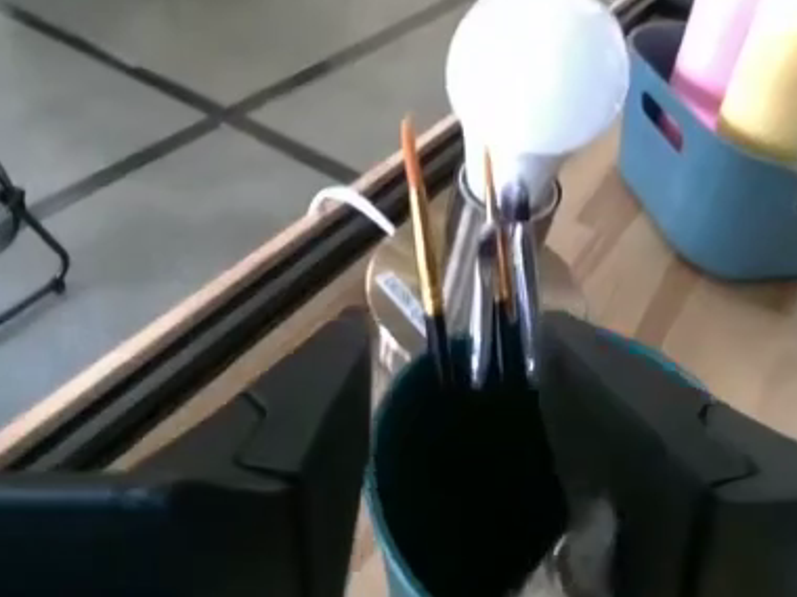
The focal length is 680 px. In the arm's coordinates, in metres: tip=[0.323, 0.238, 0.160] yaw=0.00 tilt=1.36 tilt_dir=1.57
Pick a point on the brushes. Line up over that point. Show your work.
Brushes: at (431, 275)
Where the gripper would land: (436, 574)
Offset right in the picture ~ -0.003 m
Offset up in the picture ~ 0.039 m
Picture right, in the arm's axes = (cos(yaw), sin(yaw)) = (cos(0.00), sin(0.00)) = (1.000, 0.000)
Picture up, in the arm's axes = (-sin(yaw), cos(yaw)) = (0.000, 1.000)
Move = offset right * picture right + offset up * picture up = -0.003 * (1.000, 0.000) + 0.039 * (0.000, 1.000) = (-0.003, 0.039) m
Target = tip + move = (0.323, 0.238) + (-0.003, 0.039) = (0.320, 0.277) m
Length of the move = sqrt((-0.003)**2 + 0.039**2) = 0.039 m
Lined up before moving (within 0.02 m)? 0.039 >= 0.02, so no
